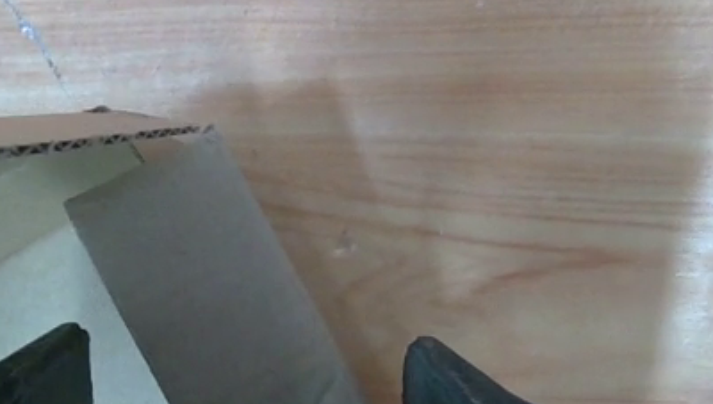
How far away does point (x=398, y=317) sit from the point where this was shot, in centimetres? 15.7 cm
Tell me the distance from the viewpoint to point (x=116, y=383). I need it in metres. 0.178 m
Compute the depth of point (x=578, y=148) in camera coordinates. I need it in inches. 5.6 in
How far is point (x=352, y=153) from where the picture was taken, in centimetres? 15.3 cm
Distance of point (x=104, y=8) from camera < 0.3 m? Yep
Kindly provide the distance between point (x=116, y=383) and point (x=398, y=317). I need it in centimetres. 7.2 cm
